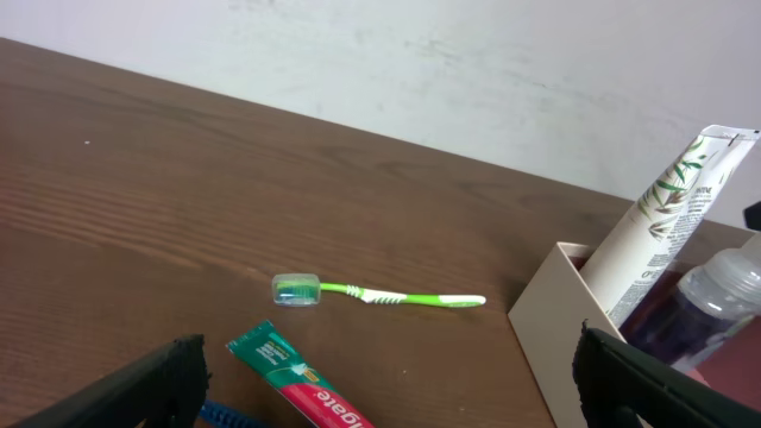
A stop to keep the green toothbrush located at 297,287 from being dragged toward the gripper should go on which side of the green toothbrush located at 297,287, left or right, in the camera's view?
right
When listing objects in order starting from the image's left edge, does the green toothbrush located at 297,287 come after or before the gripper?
before
